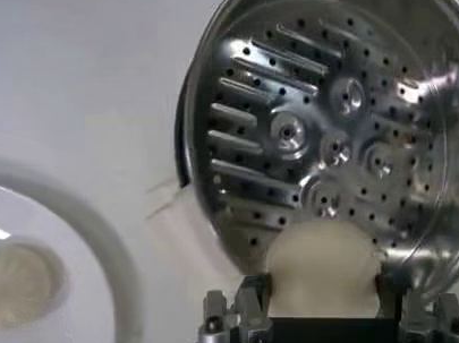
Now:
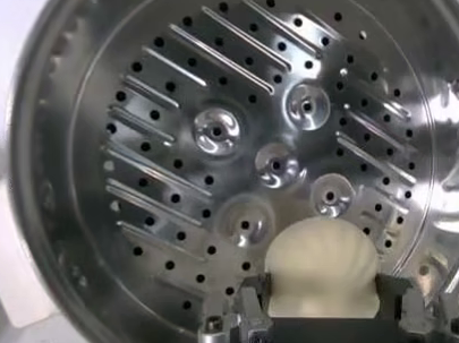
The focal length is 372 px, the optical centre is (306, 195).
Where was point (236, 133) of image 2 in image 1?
[301, 129]
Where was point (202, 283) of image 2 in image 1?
hidden
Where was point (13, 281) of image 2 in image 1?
[200, 276]
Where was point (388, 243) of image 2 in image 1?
[426, 188]
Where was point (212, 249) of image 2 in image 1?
hidden
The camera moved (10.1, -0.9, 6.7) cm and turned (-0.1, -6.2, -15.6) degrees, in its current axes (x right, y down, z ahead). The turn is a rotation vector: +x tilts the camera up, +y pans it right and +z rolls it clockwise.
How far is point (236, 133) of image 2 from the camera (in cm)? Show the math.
Same point in image 1: (301, 129)
Lens distortion: small
With the camera's turn undone = (301, 129) rotated by (0.1, 6.2, 15.6) degrees = (359, 134)
Disparity in x = 359 - 236 = 123 px
Pixels from centre = 359 - 306 = 53 px
Depth = (focal length * move right - pixels from centre * move ahead) / disparity = (372 * 10.1 - 53 * 6.7) / 123 = (3757.2 - 355.1) / 123 = 3402.1 / 123 = 27.7 cm
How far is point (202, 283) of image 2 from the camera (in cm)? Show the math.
Same point in image 1: hidden, so can't triangulate
Depth ~ 28.4 cm
